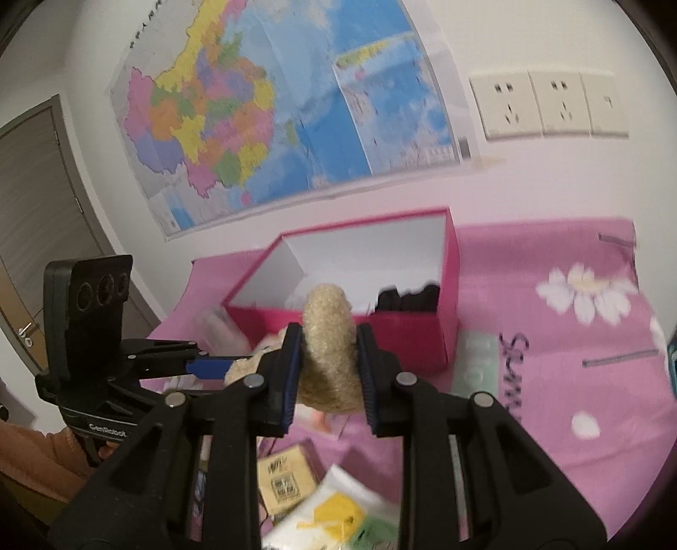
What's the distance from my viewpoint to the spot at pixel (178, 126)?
47.4 centimetres.

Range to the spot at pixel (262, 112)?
37.8 centimetres.

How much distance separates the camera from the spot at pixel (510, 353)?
20.6 centimetres.

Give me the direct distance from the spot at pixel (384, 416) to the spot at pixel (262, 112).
45.6 centimetres.

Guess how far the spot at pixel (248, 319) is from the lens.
31.3 centimetres.

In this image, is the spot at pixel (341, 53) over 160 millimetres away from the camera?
Yes.

